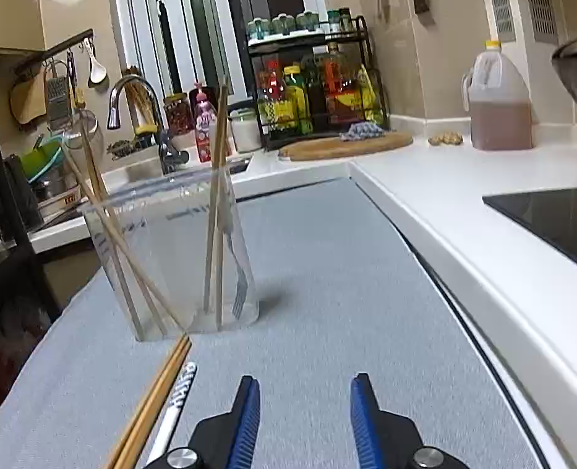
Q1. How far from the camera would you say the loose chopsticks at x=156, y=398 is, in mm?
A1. Roughly 278 mm from the viewpoint.

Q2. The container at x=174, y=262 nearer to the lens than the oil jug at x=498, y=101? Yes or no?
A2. yes

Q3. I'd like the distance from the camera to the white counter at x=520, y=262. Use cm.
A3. I'd say 27.2 cm.

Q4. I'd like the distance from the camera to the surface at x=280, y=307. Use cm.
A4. The camera is 38.3 cm from the surface at x=280, y=307.

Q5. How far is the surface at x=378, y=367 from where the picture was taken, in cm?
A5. Around 26.8 cm.

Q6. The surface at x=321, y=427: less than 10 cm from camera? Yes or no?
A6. no

